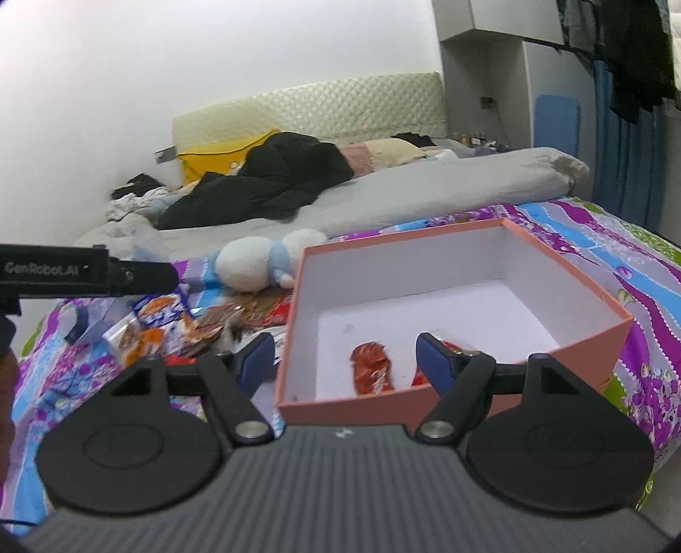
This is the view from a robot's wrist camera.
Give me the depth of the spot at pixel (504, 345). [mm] approx. 382 mm
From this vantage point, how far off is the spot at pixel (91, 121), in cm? approx. 136.6 cm
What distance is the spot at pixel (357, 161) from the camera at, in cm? approx. 122.0 cm
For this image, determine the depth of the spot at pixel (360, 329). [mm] approx. 473 mm
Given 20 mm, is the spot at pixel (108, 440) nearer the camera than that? no
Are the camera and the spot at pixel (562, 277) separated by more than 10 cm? yes
